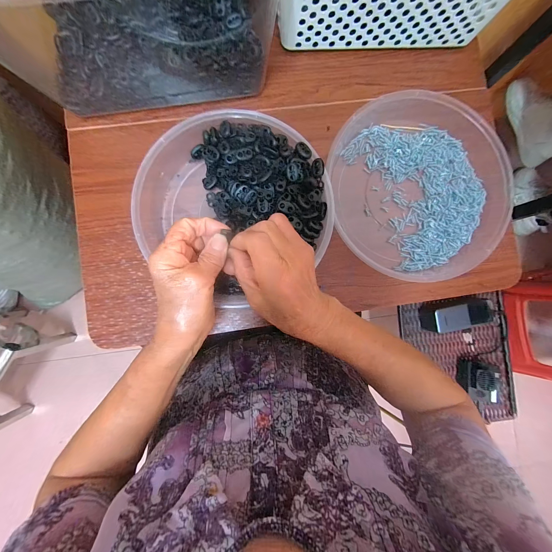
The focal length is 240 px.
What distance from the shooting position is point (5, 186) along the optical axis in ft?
1.296

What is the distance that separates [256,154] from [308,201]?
8.3 cm

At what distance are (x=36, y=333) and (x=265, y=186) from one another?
3.103 ft

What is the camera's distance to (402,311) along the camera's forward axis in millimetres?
542

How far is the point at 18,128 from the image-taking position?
0.397 m

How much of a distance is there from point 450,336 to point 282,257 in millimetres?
553

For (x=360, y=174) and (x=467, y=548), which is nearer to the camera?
(x=467, y=548)

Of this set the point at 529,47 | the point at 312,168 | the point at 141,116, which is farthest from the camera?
the point at 529,47

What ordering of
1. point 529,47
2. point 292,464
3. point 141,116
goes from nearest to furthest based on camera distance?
point 292,464, point 141,116, point 529,47

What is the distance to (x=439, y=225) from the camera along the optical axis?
323 mm

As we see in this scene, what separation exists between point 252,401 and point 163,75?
0.375 meters

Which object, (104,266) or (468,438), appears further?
(104,266)

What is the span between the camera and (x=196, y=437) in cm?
21.7

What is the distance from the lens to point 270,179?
0.284 m

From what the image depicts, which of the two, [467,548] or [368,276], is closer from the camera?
[467,548]

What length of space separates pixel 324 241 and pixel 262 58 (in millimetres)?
241

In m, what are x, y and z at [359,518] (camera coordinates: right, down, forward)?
(0.057, 0.165, 0.163)

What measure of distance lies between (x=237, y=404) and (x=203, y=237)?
175 millimetres

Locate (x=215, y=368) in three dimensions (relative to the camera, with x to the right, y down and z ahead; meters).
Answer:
(-0.083, 0.126, 0.328)

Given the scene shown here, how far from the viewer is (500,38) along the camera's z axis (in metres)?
0.567

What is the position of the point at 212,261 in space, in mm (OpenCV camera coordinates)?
(-59, -13, 222)

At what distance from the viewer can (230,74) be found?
0.987 ft

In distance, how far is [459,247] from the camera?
324mm
